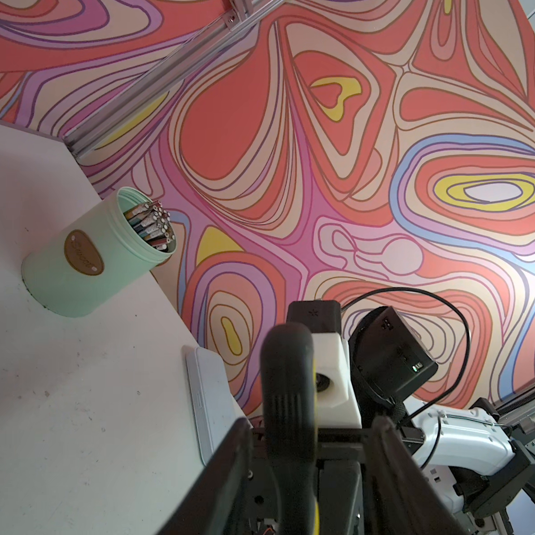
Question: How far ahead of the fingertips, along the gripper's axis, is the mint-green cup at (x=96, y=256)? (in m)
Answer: 0.275 m

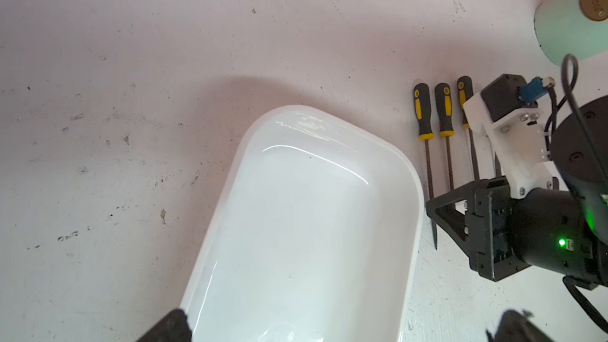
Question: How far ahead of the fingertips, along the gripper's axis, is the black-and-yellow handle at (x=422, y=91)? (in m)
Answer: 0.297 m

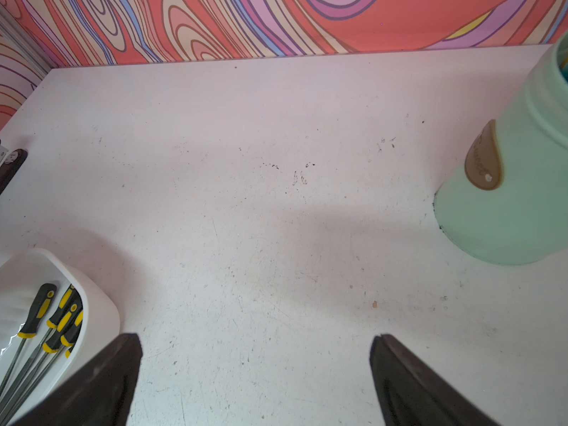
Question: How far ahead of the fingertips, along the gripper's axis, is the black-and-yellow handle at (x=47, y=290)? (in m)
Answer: 0.181 m

